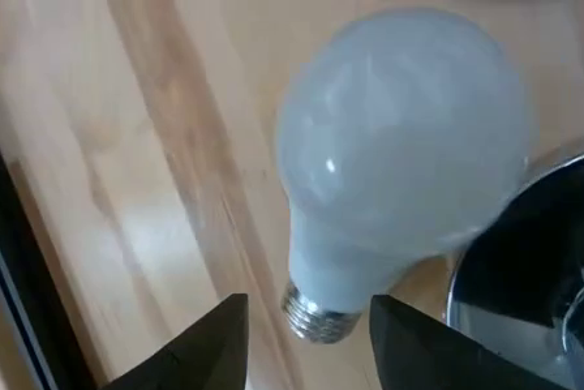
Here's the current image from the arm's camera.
<question>Nudging the white frosted lightbulb seen at x=399, y=157 so it sits further from the image's vertical centre line means moving it which way, right or left?</question>
<answer>Right</answer>
<question>If I add a logo on one half, which half keeps it off the round silver socket disc seen at x=582, y=299, right or left?</question>
<answer>Left</answer>
<question>If the gripper swept sideways toward the round silver socket disc seen at x=582, y=299, which of its sides, left or right, would the gripper reach first, as seen from the camera?</question>
<answer>Left</answer>
